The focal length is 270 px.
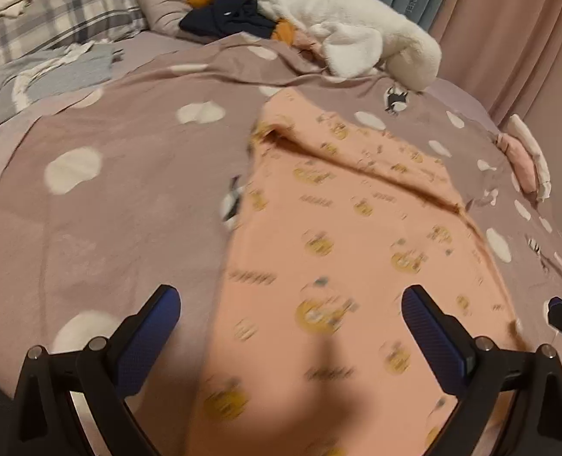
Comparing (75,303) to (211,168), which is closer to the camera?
(75,303)

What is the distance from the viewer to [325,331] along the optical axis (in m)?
0.177

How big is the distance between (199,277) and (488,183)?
63.1 centimetres

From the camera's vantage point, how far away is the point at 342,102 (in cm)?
48.4

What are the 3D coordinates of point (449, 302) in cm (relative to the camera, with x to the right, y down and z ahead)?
(17.0, 7.9, 22.5)

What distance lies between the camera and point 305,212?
251mm

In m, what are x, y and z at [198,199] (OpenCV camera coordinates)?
(-0.074, -0.025, 0.229)

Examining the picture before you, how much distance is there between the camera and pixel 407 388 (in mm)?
158

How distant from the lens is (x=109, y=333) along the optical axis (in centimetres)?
13.5

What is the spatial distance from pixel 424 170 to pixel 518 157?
525 millimetres

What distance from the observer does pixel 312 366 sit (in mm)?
157

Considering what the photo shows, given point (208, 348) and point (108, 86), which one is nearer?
point (208, 348)

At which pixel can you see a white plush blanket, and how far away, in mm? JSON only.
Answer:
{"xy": [349, 24], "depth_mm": 468}

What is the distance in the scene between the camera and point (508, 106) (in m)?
1.016

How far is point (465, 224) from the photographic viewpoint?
0.306 metres

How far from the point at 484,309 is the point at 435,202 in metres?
0.159

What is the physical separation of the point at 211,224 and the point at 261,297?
0.076 metres

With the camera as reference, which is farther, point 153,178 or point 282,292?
point 153,178
